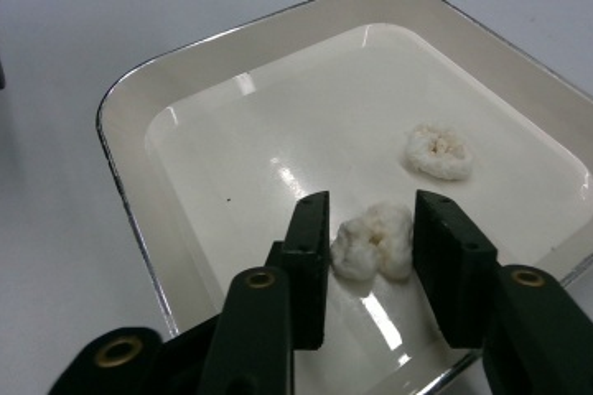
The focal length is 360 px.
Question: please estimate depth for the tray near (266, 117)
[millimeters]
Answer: approx. 145 mm

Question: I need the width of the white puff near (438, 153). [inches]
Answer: approx. 0.9 in

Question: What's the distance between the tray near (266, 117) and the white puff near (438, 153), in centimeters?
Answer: approx. 7.0 cm

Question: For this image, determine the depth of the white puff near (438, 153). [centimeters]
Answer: approx. 12.4 cm

